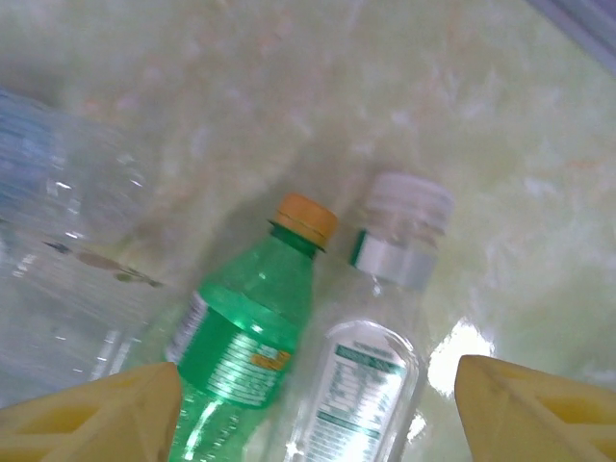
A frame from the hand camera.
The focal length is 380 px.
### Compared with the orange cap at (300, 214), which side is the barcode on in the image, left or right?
left

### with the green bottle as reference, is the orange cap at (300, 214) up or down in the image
up

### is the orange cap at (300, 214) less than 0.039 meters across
yes

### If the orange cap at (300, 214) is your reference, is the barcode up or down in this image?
down

